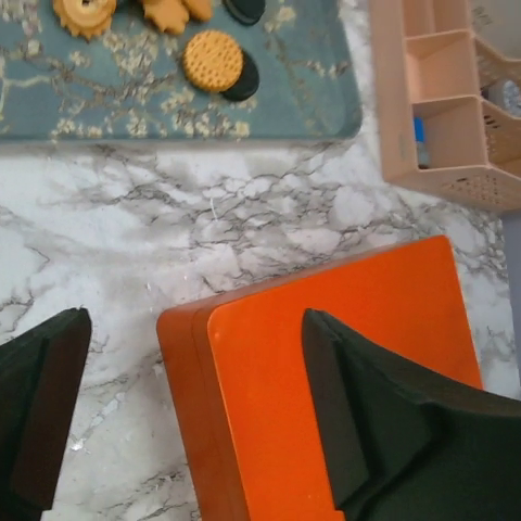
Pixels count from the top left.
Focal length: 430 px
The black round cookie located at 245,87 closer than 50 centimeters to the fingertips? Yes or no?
yes

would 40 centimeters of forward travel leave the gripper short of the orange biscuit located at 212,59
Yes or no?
no

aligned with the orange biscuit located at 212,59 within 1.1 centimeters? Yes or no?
no

